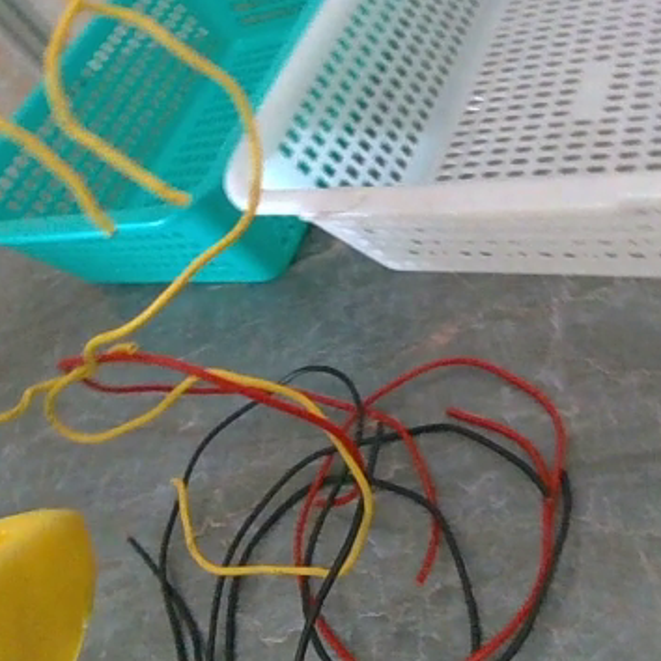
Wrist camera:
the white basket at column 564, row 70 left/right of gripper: right
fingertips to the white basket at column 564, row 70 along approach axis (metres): 0.398
